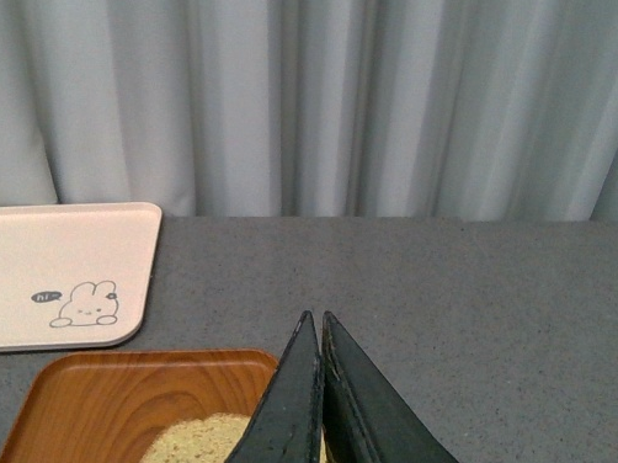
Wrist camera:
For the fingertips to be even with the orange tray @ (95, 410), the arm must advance 20 cm.
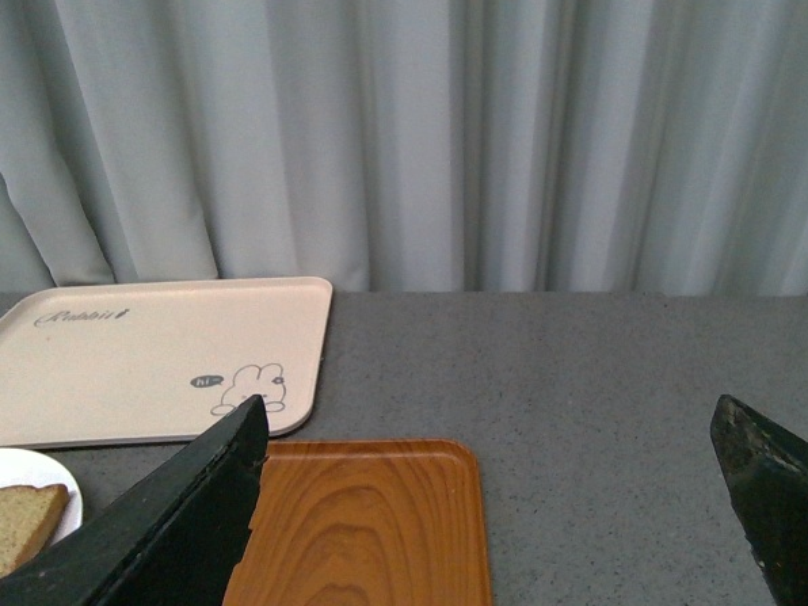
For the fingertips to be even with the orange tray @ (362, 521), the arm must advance 18 cm.
